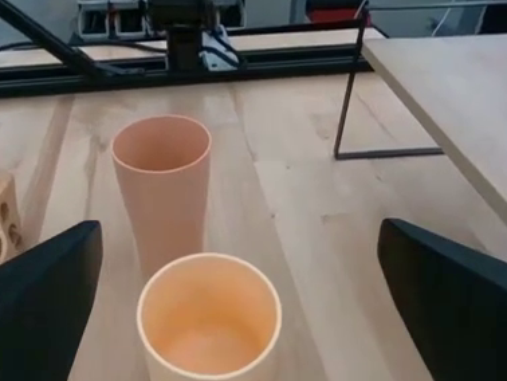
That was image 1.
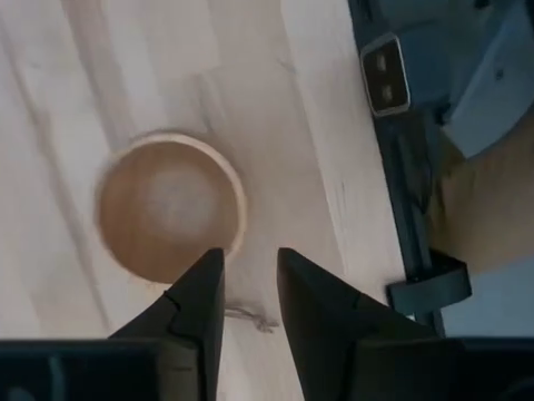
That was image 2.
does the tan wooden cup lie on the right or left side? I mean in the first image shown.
left
